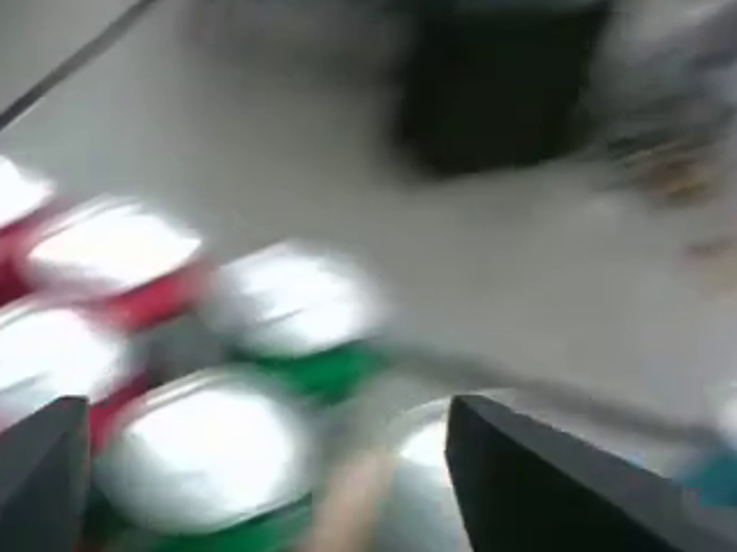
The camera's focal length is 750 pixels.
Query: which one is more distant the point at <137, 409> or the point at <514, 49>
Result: The point at <514, 49> is more distant.
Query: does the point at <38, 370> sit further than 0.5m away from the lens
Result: nope
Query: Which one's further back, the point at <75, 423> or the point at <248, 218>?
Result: Looks like the point at <248, 218>.
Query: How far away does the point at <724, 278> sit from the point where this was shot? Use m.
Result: 2.44m.
